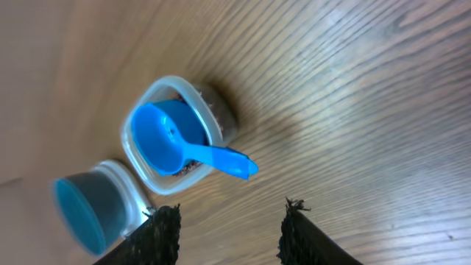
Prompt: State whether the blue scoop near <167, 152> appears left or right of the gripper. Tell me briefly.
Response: Hmm, left.

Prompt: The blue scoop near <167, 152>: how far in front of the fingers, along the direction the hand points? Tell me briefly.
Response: 20 cm ahead.

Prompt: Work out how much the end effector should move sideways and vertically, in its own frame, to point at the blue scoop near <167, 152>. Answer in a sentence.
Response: Move 9 cm to the left and 8 cm down.

